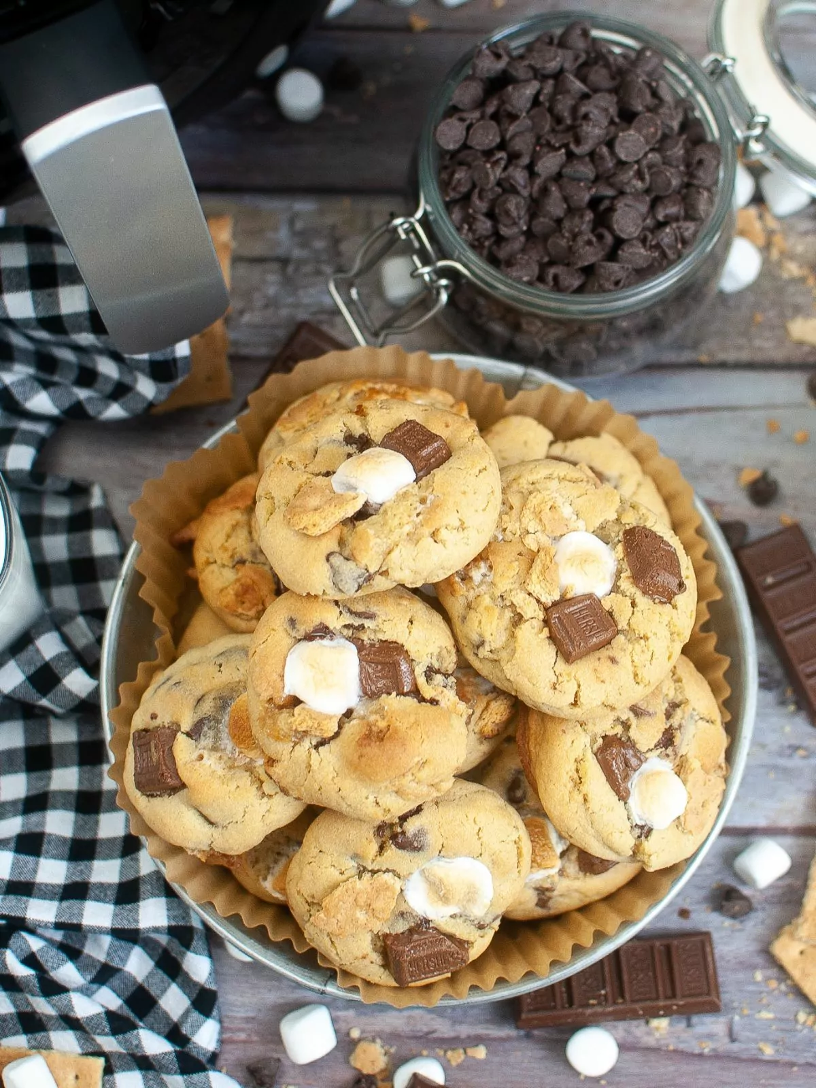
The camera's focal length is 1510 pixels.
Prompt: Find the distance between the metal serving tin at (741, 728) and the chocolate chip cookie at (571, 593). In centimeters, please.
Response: Just about 6.7 centimeters.

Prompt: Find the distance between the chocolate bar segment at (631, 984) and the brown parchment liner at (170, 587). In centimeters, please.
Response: Just about 17.1 centimeters.

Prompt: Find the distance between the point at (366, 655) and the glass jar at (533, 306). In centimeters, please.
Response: Just about 11.3 centimeters.

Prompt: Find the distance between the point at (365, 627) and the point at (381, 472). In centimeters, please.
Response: Just about 3.8 centimeters.

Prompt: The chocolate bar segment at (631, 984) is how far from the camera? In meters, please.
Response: It's roughly 0.425 meters from the lens.

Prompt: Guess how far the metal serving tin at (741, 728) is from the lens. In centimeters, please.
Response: Depth: 39.2 centimeters.

